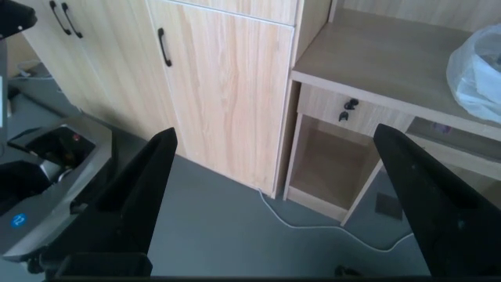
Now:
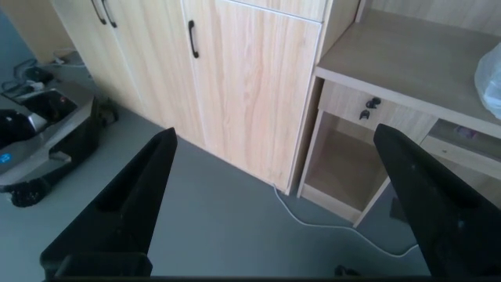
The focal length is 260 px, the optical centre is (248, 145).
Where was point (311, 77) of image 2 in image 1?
[288, 81]
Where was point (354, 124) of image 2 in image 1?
[334, 126]
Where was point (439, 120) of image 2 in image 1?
[416, 118]
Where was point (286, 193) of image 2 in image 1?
[272, 197]
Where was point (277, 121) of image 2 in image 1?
[257, 127]
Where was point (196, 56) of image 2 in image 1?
[169, 65]
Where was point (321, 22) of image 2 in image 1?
[293, 25]
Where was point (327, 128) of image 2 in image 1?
[308, 131]
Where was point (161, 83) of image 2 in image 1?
[135, 93]
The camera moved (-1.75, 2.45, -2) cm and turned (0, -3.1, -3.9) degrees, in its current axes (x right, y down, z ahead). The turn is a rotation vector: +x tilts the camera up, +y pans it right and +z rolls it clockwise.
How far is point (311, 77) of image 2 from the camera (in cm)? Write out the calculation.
Same point in image 1: (288, 81)
Lens distortion: small
Corrected for the turn = (288, 81) rotated by (0, 3.1, 3.9) degrees = (307, 84)
Disparity in y = 84 - 77 = 7 px, too small to triangulate
Depth ≈ 72.8 cm
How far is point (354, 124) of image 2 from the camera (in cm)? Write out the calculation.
Same point in image 1: (334, 126)
Lens distortion: small
Corrected for the turn = (334, 126) rotated by (0, 3.1, 3.9) degrees = (351, 132)
Disparity in y = 132 - 124 = 8 px, too small to triangulate
Depth ≈ 118.9 cm
